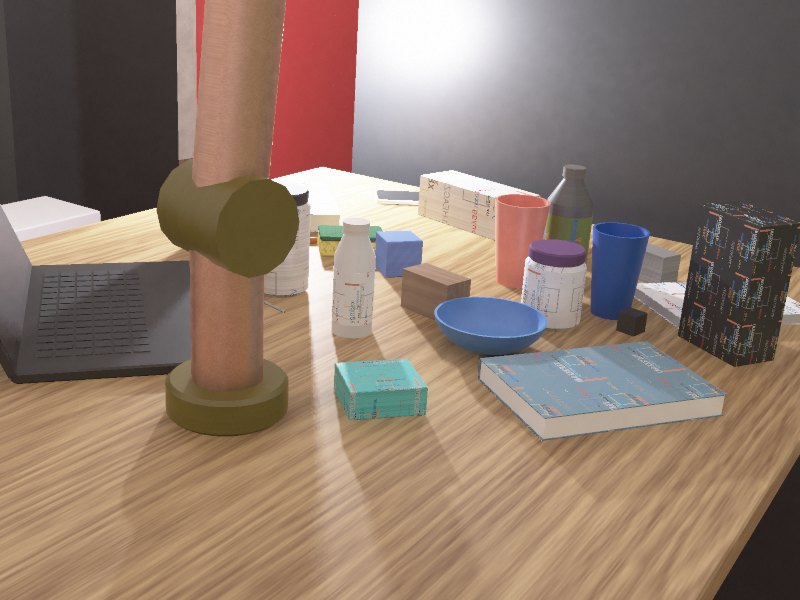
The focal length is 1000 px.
> Based on this photo, what's the distance between point (272, 454) and the box @ (462, 201) in meters? No need to be exact. Return JSON.
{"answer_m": 0.78}
> Tell me the distance between the camera and the box @ (462, 201). Measure in meters. No need to be exact. Return JSON.
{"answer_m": 1.56}
> how far away is the bottle @ (353, 281) from the camera in this shot
Measure in meters. No need to be exact. Return JSON.
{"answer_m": 1.10}
> Pick the nearer of point (272, 454) and the block @ (431, 288). Return JSON.
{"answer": "point (272, 454)"}
> Estimate the distance from the camera to point (620, 169). Measure in meters. No need to be exact. Return JSON.
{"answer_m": 1.72}
> what depth is point (323, 80) at
Measure in meters. No need to be exact. Return JSON.
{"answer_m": 2.63}
> For this image, determine the depth of point (214, 300). Measure in meters. No need to be exact. Return JSON.
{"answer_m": 0.87}
> Which is nearer to us in this shot, point (370, 77) or point (751, 232)? Return JSON.
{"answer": "point (751, 232)"}
